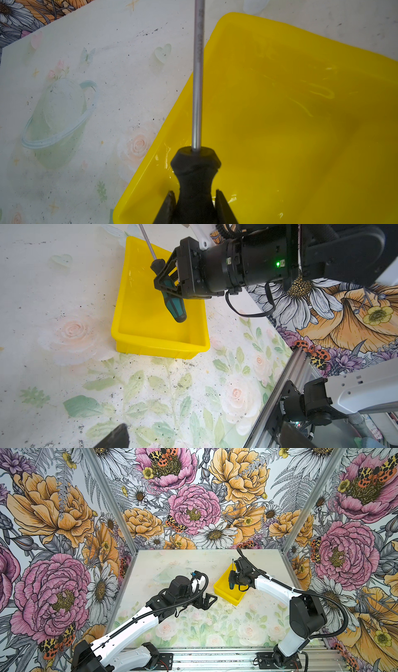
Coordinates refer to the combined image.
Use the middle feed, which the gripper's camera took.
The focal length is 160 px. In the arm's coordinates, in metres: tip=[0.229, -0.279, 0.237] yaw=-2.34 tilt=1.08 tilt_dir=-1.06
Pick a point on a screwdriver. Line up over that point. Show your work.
Screwdriver: at (173, 304)
Going straight down, the gripper lands at: (143, 442)
Offset right in the image ≈ -0.005 m (measured in the arm's xy plane; from this camera angle, the point appears right of the landing spot)
Offset up in the image ≈ 0.193 m
Image right, in the arm's axes = (cos(yaw), sin(yaw)) = (cos(-2.34), sin(-2.34)) = (-0.696, -0.718)
Image up, in the arm's axes = (-sin(yaw), cos(yaw)) = (0.718, -0.696)
Move = offset right × image right + offset up × image up = -0.005 × (-0.696, -0.718) + 0.193 × (0.718, -0.696) = (0.142, -0.131) m
Goal = tip + move = (0.229, -0.279) + (0.142, -0.131) = (0.371, -0.410) m
Length of the move = √(0.142² + (-0.131)²) = 0.193 m
Lined up before the move (within 0.02 m)? 0.193 ≥ 0.02, so no
